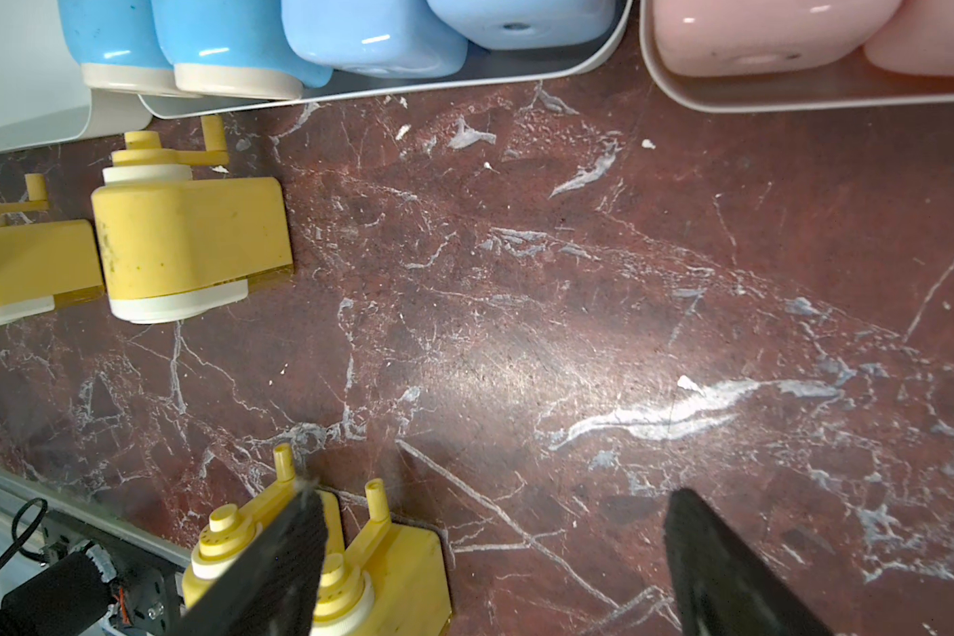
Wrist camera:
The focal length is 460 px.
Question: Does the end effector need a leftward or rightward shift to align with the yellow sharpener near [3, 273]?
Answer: left

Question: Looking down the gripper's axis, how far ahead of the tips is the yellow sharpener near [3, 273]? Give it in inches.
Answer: 8.3 in

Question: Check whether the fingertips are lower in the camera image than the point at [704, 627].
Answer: no

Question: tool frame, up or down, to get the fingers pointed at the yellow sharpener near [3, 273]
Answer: down

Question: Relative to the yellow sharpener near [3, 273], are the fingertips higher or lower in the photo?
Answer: lower

